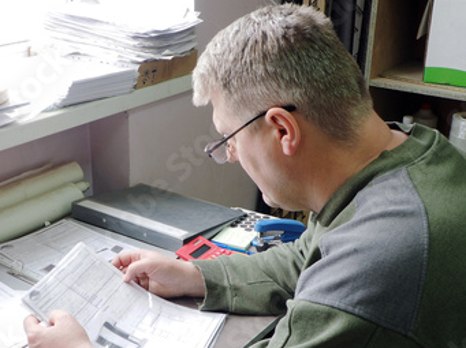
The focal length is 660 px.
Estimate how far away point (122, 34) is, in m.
1.669
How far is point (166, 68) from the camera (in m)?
1.720
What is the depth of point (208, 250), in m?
1.444
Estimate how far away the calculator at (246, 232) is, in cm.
153.2
